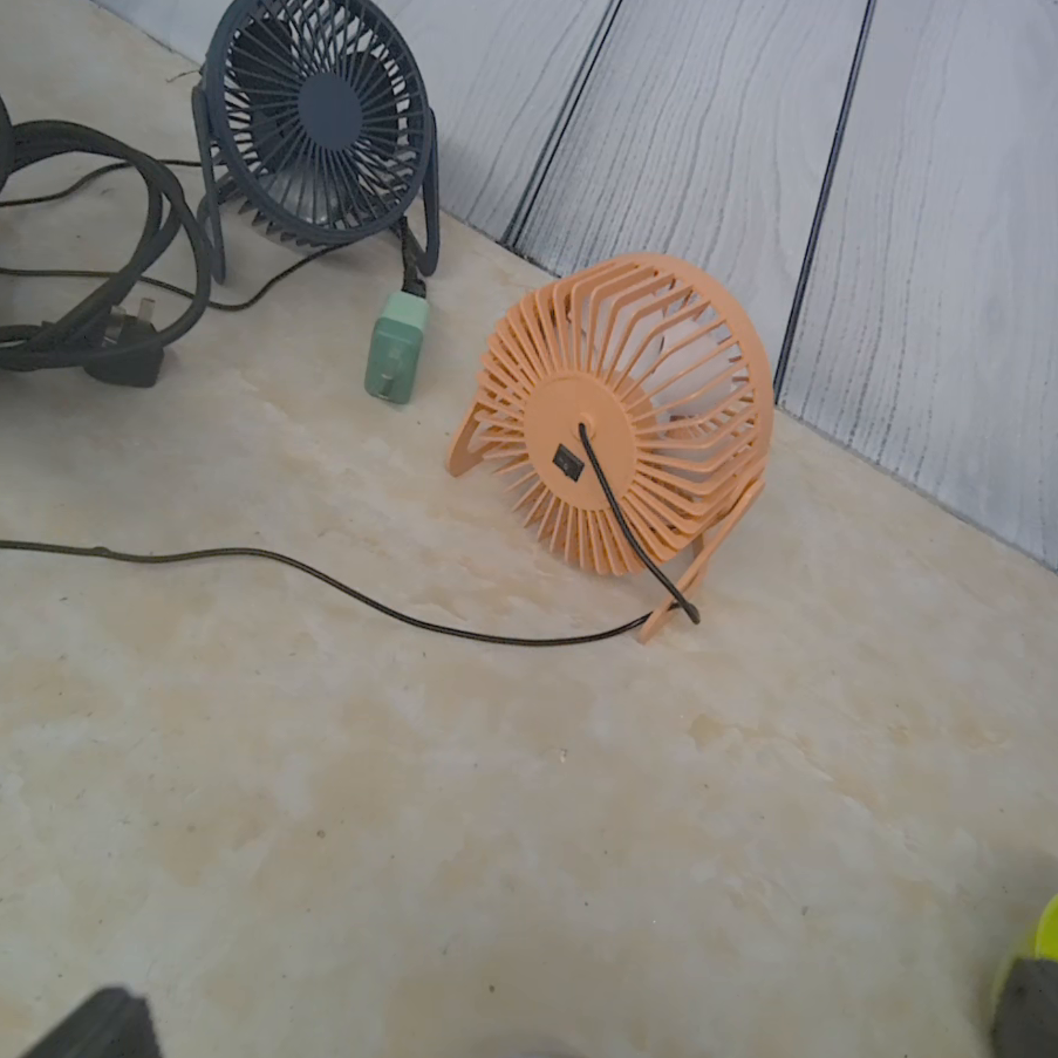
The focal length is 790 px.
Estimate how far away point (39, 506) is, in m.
0.336
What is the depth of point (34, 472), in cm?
34.6
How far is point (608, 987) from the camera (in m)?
0.285
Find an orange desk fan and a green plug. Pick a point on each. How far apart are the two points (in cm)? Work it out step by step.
Orange desk fan: pixel (627, 373), depth: about 32.2 cm
Green plug: pixel (393, 359), depth: about 42.0 cm
Offset across the image: about 11.6 cm
Depth offset = 42.0 - 32.2 = 9.8 cm
Straight-line distance = sqrt(offset across the image^2 + depth offset^2) = sqrt(11.6^2 + 9.8^2) = 15.2 cm
